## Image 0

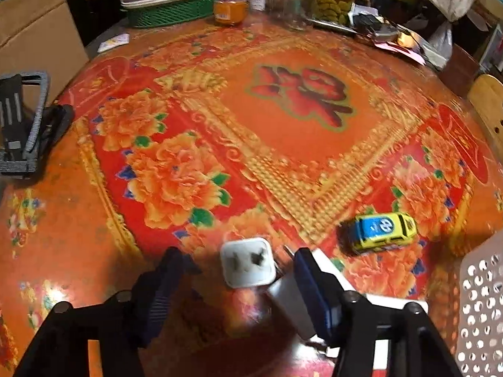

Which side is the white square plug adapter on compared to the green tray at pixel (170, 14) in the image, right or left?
Right
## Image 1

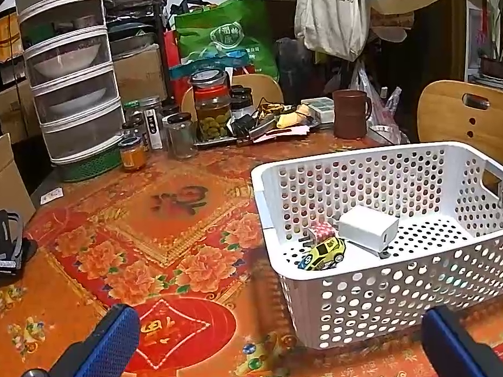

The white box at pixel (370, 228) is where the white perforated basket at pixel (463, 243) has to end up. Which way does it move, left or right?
Left
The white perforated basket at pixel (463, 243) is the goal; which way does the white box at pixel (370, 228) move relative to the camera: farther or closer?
Closer
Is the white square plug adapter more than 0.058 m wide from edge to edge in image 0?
Nope
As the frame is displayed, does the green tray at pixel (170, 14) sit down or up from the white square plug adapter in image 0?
Up
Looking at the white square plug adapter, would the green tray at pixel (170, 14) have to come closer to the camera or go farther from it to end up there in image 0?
Closer
